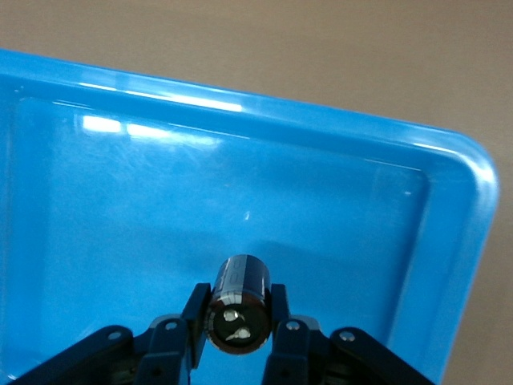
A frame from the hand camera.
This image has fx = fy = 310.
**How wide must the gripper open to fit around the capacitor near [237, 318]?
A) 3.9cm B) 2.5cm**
B

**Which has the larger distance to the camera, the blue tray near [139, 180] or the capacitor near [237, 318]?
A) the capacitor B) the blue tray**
B

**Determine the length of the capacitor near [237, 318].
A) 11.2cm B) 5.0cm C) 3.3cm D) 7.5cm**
B

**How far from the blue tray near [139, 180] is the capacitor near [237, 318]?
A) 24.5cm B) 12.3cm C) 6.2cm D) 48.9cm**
B

